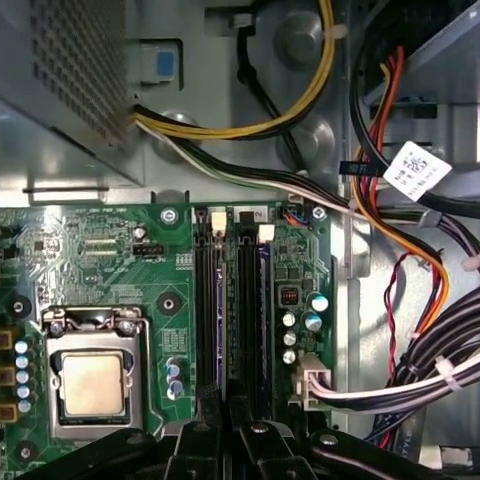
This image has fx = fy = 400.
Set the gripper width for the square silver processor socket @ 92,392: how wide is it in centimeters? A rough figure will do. A gripper closing on the square silver processor socket @ 92,392 needs an opening of about 3cm.
